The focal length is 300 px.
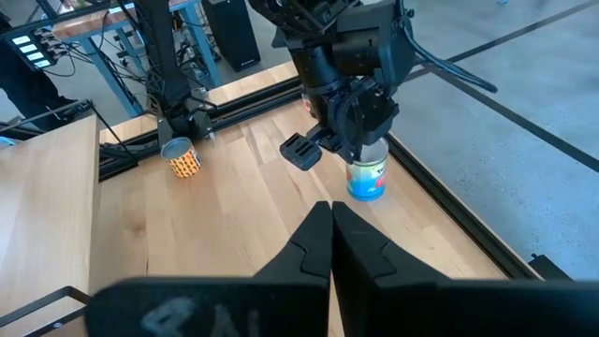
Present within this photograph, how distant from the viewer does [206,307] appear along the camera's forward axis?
0.034m

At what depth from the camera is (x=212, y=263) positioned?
0.493 m

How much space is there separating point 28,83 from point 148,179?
5.901ft

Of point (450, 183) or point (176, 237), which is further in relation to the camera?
point (450, 183)

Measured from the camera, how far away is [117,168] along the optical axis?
0.686 metres

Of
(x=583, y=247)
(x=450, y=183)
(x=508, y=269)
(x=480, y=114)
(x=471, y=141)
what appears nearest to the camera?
(x=508, y=269)

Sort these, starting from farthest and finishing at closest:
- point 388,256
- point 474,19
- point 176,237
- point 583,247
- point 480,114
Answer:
point 474,19
point 480,114
point 583,247
point 176,237
point 388,256

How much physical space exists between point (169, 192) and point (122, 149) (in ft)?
0.592

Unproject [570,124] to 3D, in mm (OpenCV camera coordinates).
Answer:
(1498, -227, 1667)

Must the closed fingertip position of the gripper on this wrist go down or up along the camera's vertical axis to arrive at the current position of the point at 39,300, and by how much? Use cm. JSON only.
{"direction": "down", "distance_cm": 11.4}

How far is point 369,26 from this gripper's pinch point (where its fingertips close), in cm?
23.7

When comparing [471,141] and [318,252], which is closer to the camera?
[318,252]

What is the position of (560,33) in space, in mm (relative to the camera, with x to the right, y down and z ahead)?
(1981, -1004, 2294)

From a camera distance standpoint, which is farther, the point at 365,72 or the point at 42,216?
the point at 42,216

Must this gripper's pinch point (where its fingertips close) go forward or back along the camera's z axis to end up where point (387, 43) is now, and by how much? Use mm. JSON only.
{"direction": "forward", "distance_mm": 170}

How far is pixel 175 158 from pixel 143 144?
0.540ft

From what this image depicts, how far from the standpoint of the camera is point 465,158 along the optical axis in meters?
1.614

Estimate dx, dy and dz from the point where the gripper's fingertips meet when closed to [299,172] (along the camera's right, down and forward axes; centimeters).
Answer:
(-1.2, -0.4, 48.7)

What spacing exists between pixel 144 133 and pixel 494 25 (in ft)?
9.554

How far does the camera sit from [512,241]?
1.269 m

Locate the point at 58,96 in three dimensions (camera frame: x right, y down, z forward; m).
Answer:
(-1.628, -0.458, 2.020)

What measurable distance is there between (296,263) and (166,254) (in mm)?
530

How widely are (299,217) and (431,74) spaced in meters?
2.069

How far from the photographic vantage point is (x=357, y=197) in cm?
52.4

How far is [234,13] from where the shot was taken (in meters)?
2.407

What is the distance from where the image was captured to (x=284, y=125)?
0.706m

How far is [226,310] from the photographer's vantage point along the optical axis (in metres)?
0.034
